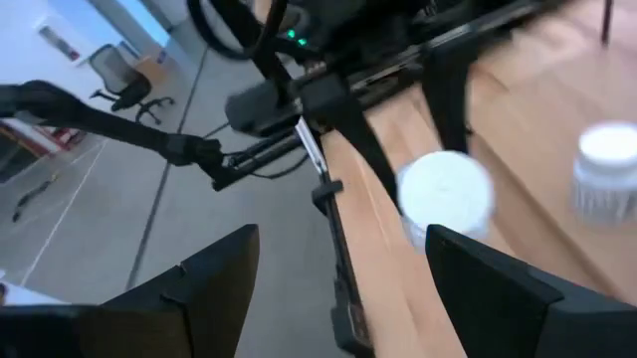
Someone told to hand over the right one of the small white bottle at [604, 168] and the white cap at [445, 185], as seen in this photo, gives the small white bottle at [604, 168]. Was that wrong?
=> no
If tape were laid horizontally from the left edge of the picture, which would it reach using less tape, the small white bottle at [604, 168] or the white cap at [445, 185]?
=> the white cap
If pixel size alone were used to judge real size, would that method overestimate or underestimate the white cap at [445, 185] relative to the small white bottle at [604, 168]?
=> overestimate
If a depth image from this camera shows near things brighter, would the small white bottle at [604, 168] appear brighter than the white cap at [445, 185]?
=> no
